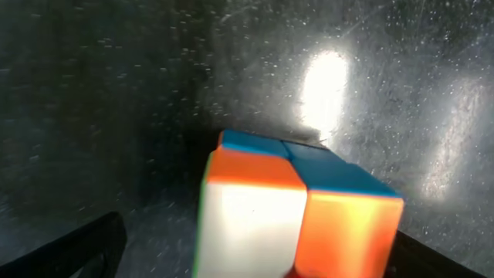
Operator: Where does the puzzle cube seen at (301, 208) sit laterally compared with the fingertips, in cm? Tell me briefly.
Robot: Something like 1.5 centimetres right.
